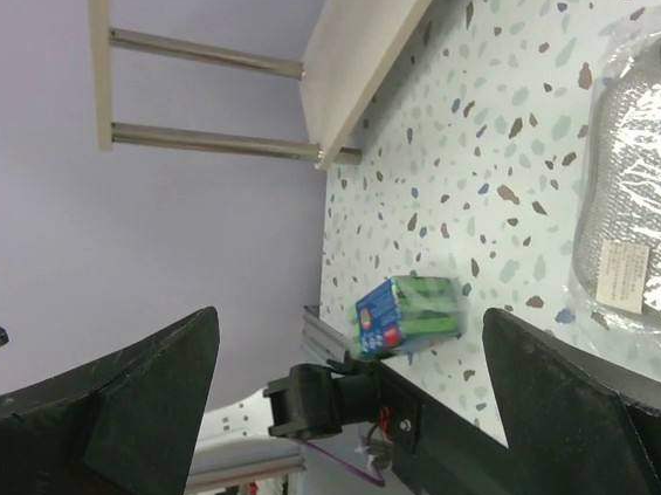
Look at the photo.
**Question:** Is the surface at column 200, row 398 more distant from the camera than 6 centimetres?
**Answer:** yes

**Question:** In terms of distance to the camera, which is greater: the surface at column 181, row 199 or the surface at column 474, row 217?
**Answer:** the surface at column 181, row 199

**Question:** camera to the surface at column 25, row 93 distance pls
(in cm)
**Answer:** 65.6 centimetres

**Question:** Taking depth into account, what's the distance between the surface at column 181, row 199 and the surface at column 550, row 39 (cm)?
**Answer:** 57.6 centimetres

